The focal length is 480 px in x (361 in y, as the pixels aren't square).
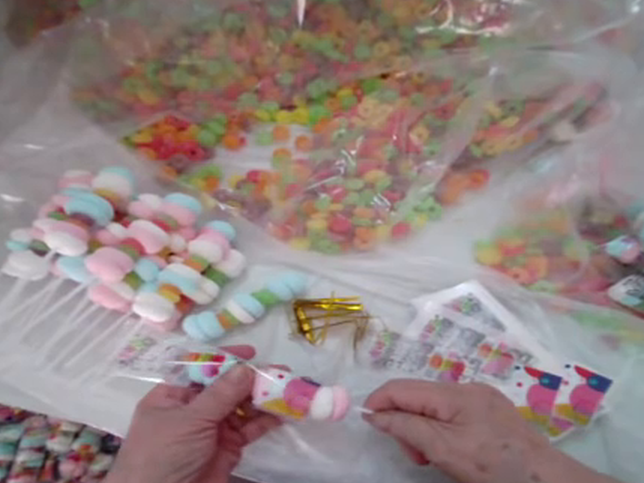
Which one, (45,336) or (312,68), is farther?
(312,68)

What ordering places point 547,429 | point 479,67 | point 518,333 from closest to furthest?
1. point 547,429
2. point 518,333
3. point 479,67

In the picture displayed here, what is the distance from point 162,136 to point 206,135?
0.125ft

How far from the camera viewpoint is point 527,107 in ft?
1.404

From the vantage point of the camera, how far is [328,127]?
1.529 feet

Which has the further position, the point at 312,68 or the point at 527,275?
the point at 312,68

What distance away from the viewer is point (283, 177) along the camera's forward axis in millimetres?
414

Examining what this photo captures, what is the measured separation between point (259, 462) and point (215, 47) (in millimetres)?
466

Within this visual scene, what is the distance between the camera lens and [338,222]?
0.389 metres

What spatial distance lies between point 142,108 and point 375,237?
257 mm

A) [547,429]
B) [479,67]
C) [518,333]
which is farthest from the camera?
[479,67]

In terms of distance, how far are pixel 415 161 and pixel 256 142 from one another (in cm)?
14.6

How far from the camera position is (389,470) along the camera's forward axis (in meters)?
0.284

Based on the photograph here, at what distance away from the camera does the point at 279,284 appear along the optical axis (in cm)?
36.3

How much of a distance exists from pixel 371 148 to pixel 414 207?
0.277ft

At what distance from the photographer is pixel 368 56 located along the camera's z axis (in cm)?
49.0

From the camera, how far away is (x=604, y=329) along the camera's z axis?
34.6cm

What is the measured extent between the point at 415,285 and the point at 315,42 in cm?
31.3

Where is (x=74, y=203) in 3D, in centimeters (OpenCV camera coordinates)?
(-16.9, -3.3, 33.4)

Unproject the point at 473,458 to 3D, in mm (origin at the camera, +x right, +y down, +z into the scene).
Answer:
(75, 142, 221)

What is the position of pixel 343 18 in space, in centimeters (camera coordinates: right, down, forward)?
(1.9, -26.3, 47.6)

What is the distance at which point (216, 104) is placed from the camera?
0.471 meters

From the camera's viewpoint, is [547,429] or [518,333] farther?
[518,333]
